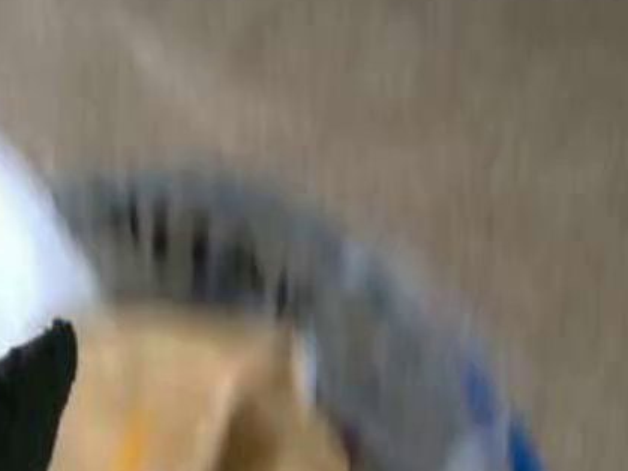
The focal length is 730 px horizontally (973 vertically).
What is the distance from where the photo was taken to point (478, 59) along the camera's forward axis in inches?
28.85

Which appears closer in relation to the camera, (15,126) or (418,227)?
(418,227)

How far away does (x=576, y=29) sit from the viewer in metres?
0.731

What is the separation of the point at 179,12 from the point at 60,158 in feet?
0.591

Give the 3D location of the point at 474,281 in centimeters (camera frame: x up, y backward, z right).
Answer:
(-3.0, -62.4, 13.7)

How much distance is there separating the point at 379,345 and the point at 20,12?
727mm

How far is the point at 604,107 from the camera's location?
2.248 ft

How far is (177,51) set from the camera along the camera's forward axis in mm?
805

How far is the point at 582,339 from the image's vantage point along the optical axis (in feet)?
1.918

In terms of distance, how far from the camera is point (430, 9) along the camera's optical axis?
0.774m

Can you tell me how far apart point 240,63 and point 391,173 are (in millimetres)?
197

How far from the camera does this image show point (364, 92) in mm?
737

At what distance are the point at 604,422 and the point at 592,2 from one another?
34.3 cm

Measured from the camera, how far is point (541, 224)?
639 millimetres

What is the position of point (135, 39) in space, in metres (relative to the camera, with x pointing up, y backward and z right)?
(0.158, -0.823, -0.194)

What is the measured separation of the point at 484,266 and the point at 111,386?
427mm

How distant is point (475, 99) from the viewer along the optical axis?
712 mm

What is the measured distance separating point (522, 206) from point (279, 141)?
0.768 feet

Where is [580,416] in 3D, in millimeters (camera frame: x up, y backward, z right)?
(-105, -556, 207)
